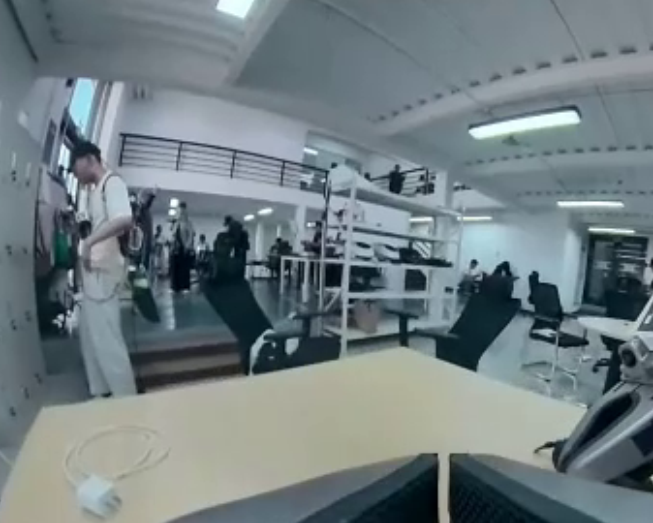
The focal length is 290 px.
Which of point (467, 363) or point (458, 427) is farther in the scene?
point (467, 363)

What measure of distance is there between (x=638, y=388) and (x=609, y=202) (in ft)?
18.47

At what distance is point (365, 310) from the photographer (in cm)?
357.6

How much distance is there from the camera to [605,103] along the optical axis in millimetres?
1872

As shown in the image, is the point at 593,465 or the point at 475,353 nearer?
the point at 593,465

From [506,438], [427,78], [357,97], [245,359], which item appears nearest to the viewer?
[506,438]

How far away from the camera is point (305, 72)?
2916 mm

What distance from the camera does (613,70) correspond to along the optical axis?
1349 millimetres

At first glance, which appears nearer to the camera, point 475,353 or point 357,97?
point 475,353

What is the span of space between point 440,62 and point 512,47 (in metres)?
0.66

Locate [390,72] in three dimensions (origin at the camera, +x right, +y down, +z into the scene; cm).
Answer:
(49.2, -186.0, 266.9)

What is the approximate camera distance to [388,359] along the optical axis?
33.34 inches

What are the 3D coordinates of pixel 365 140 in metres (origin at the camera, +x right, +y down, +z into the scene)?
(0.451, -1.655, 3.974)

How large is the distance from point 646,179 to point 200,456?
5715mm

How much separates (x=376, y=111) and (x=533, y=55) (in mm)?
1977

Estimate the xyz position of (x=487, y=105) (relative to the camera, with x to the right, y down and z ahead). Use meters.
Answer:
(1.441, -1.622, 2.485)

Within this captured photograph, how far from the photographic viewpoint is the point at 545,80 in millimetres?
1867

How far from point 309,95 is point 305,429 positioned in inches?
143.19

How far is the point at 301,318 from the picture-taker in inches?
85.02

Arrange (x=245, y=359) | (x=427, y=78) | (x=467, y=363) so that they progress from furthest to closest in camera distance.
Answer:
(x=427, y=78), (x=245, y=359), (x=467, y=363)

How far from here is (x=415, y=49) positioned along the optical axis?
2236 mm

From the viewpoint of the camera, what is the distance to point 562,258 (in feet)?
13.20
